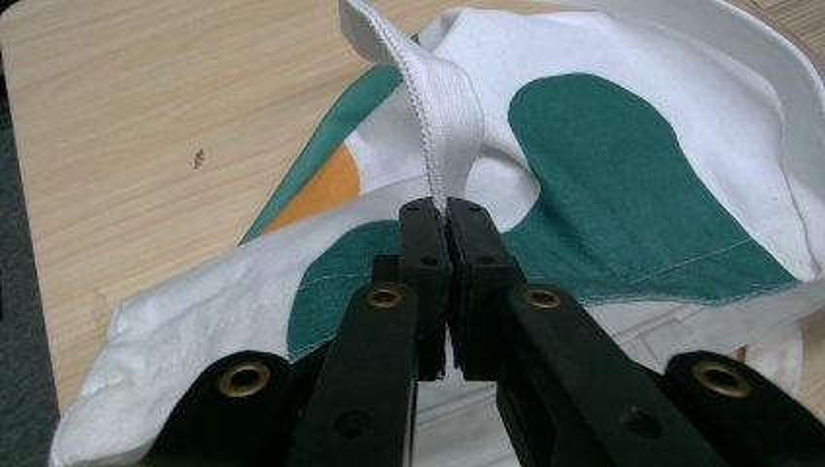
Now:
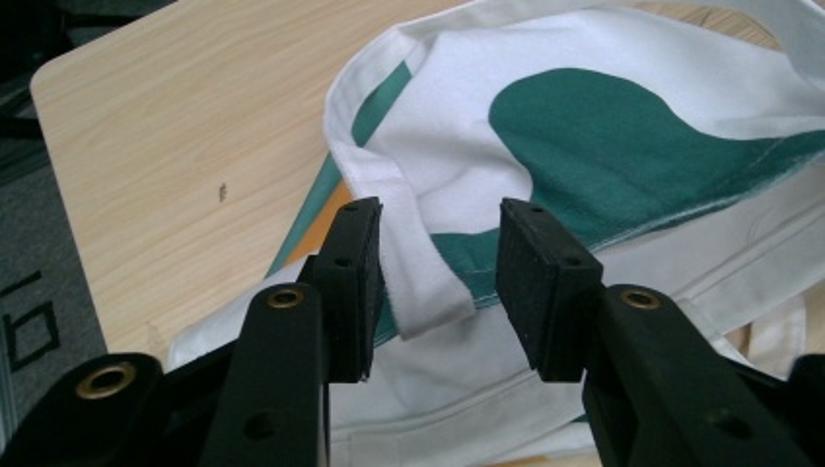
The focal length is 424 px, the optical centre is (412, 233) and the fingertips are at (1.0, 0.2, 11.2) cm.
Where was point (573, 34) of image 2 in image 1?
[599, 37]
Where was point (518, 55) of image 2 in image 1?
[542, 50]
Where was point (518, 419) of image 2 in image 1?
[496, 431]
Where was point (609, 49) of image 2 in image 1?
[632, 62]
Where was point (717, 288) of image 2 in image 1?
[707, 311]
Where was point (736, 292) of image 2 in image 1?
[726, 316]
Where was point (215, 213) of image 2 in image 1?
[187, 179]
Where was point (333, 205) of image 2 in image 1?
[318, 180]
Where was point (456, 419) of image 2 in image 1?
[431, 425]
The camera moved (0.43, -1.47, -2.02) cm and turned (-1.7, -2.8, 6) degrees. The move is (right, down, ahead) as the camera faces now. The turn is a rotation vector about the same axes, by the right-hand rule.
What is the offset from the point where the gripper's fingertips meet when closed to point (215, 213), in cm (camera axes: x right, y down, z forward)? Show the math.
Match in image 1: (187, 179)
Lens distortion: small
Without the rotation = (187, 179) rotated by (1.7, 2.8, -6) degrees = (207, 190)
Disparity in y = 190 - 213 = -23 px
Pixels from centre = 190 - 233 = -43 px
Depth = (focal length × move down - pixels from centre × move ahead) / disparity = (424 × (-1.47) - (-43) × (-2.02)) / (-23) = (-623.28 - 86.86) / (-23) = -710.14 / (-23) = 30.9 cm
Right of the camera = (x - centre x) × depth / focal length = (215 - 412) × 30.9 / 424 = -14.4 cm
Down from the camera = (y - centre y) × depth / focal length = (213 - 233) × 30.9 / 424 = -1.5 cm
From the fingertips = (right, down, depth) - fingertips = (-14.4, -1.5, 30.9) - (1.0, 0.2, 11.2) = (-15.4, -1.7, 19.7) cm
If I closed now, would that point be between the fingertips? no
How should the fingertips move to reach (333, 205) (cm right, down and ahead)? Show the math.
Match in image 1: (318, 180)
Lens distortion: small
Without the rotation = (318, 180) rotated by (1.7, 2.8, -6) degrees = (334, 177)
Disparity in y = 177 - 205 = -28 px
Pixels from centre = 177 - 233 = -56 px
Depth = (focal length × move down - pixels from centre × move ahead) / disparity = (424 × (-1.47) - (-56) × (-2.02)) / (-28) = (-623.28 - 113.12) / (-28) = -736.4 / (-28) = 26.3 cm
Right of the camera = (x - centre x) × depth / focal length = (333 - 412) × 26.3 / 424 = -4.9 cm
Down from the camera = (y - centre y) × depth / focal length = (205 - 233) × 26.3 / 424 = -1.7 cm
From the fingertips = (right, down, depth) - fingertips = (-4.9, -1.7, 26.3) - (1.0, 0.2, 11.2) = (-5.9, -1.9, 15.1) cm
If I closed now, would that point be between the fingertips? no
